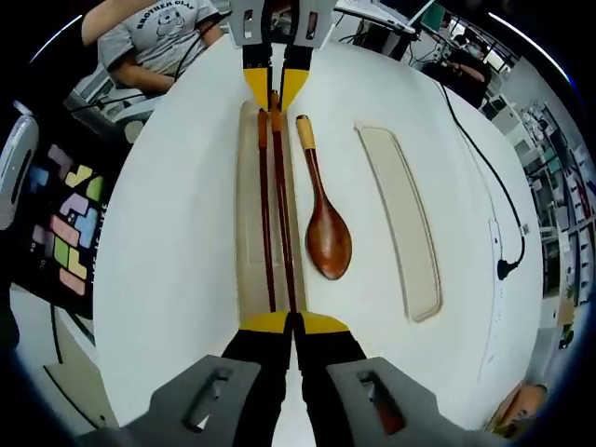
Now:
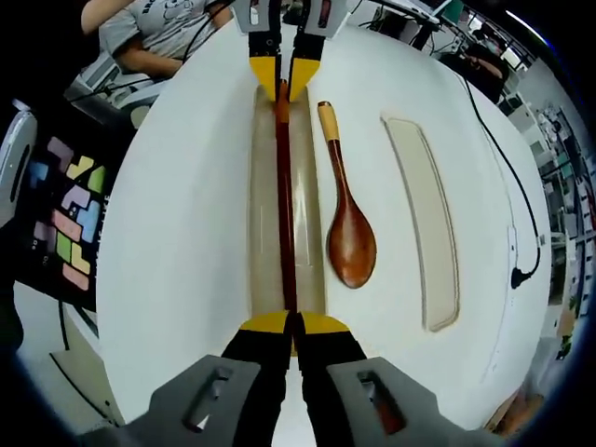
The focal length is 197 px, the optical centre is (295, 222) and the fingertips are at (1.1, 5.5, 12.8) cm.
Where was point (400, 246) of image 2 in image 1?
[375, 241]
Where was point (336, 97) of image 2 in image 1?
[314, 111]
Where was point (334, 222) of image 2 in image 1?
[312, 221]
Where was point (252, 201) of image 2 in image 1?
[238, 206]
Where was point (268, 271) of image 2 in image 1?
[254, 270]
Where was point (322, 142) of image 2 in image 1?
[300, 151]
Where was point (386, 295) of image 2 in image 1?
[364, 286]
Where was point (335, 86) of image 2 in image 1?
[314, 100]
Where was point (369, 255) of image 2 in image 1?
[345, 249]
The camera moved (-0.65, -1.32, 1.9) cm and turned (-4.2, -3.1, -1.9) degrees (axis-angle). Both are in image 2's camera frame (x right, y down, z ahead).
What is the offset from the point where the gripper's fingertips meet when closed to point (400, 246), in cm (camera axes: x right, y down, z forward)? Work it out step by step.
Match in image 1: (375, 241)
Lens distortion: too large to triangulate
Depth: about 15.6 cm
Right of the camera: about 9.3 cm
Down from the camera: about 2.1 cm
Offset = (right, down, depth) - fingertips = (9.3, 2.1, 15.6) - (1.1, 5.5, 12.8) = (8.2, -3.4, 2.8) cm
Between the fingers? no
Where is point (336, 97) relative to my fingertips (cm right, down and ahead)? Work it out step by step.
Match in image 1: (314, 111)
Lens distortion: too large to triangulate
Depth: about 18.8 cm
Right of the camera: about 4.6 cm
Down from the camera: about -14.3 cm
Offset = (right, down, depth) - fingertips = (4.6, -14.3, 18.8) - (1.1, 5.5, 12.8) = (3.5, -19.8, 6.0) cm
Between the fingers? no
